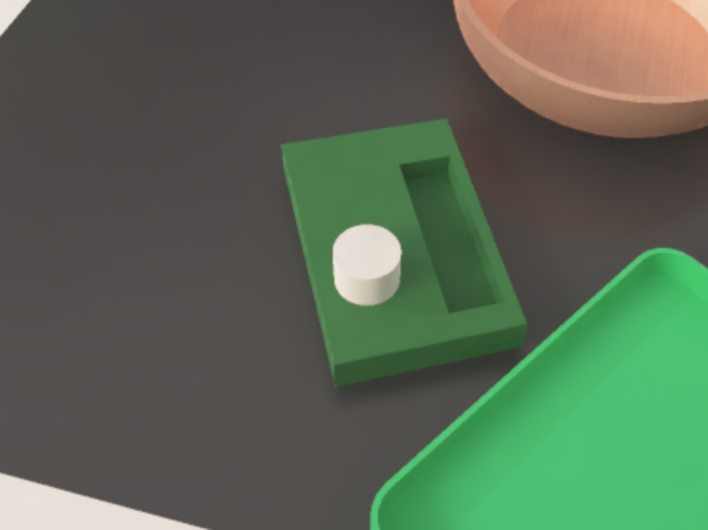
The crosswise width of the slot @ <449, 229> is 2.5 cm.
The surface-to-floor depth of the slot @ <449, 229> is 1.2 cm.
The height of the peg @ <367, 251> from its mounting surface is 1.9 cm.
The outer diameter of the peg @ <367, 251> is 2.8 cm.
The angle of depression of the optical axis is 54°.
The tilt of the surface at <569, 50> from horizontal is 0°.
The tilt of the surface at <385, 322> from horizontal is 0°.
